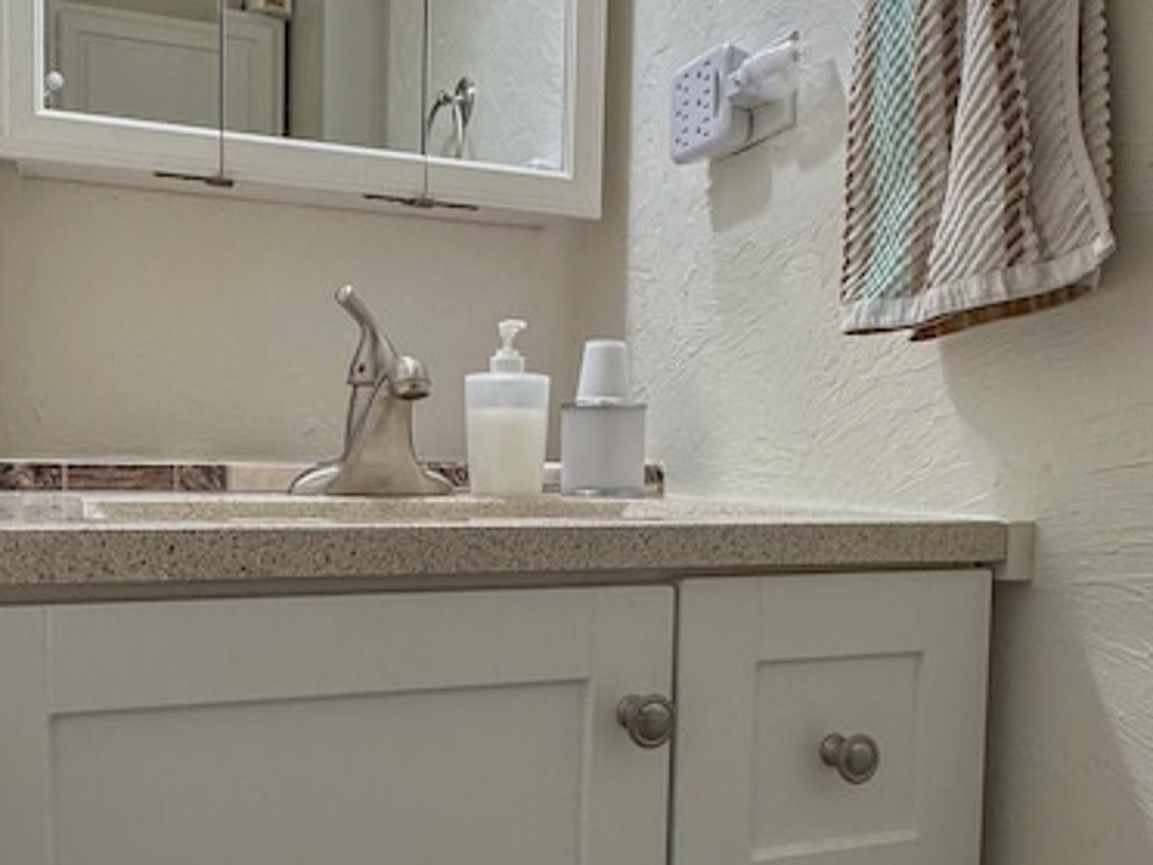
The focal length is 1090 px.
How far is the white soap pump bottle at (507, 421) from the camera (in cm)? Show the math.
Edge pixels: (507, 319), (507, 500)
True span ≈ 17.4 cm
Span in the image = 500 − 319 = 181 px
Distance from the camera = focal length × true span ÷ span in the image = 1090 × 17.4 ÷ 181 = 104.8 cm
